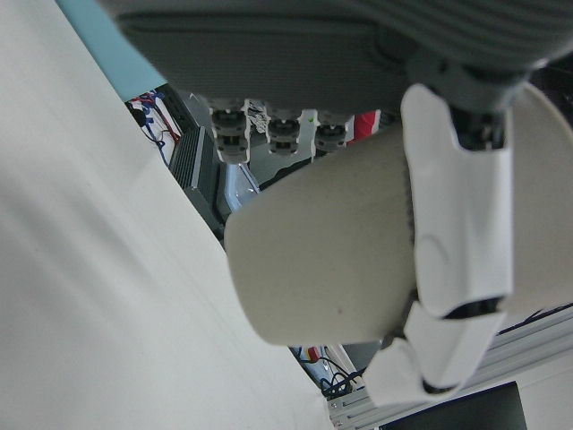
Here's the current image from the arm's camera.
The additional distance from the camera to the spot at pixel column 9, row 25, beyond the spot at pixel column 466, row 141, is 9 in.
The additional distance from the camera to the spot at pixel column 262, row 352, beyond the spot at pixel column 21, row 371, is 12 in.
The additional distance from the camera to the spot at pixel column 40, row 306, beyond the spot at pixel column 226, row 20, is 6 in.
The spot at pixel column 410, row 105 sits 3 in from the camera.
Measured point to point, the spot at pixel column 466, row 141 and the spot at pixel column 262, row 352 are 18 in apart.
The estimated distance from the spot at pixel column 21, row 371 to the spot at pixel column 9, row 25 is 10 in.
